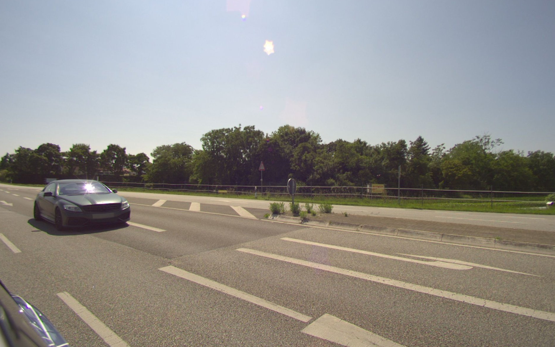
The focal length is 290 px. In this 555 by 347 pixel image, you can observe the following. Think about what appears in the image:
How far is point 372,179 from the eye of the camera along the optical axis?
57.6 meters

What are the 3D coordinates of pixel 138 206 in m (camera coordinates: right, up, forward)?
(-7.39, -1.69, 15.52)

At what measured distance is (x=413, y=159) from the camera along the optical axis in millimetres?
78039

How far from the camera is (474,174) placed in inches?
3112

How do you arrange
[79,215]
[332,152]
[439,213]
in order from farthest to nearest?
[332,152]
[439,213]
[79,215]

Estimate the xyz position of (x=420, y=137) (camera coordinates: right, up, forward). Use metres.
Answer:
(37.55, 9.27, 78.37)

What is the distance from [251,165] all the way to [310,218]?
58.0m

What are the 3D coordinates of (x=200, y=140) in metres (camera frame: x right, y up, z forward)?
(-18.69, 7.90, 71.23)

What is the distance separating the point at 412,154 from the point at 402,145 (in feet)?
13.8

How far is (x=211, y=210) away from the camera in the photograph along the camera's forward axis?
13.3m

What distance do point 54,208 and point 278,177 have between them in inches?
2240

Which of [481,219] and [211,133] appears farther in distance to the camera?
[211,133]

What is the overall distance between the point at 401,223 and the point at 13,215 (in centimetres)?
1448

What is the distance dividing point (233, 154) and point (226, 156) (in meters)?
2.27

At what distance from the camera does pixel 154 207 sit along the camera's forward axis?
47.7 feet

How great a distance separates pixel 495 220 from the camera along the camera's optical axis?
1160 centimetres

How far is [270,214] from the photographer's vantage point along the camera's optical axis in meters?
11.4

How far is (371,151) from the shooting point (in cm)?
6482

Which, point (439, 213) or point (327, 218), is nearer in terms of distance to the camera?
point (327, 218)

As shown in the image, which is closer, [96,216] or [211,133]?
[96,216]

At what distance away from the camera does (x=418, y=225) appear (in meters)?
8.10

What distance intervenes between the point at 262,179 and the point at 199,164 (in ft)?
53.7

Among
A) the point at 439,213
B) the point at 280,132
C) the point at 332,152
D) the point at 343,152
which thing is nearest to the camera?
the point at 439,213
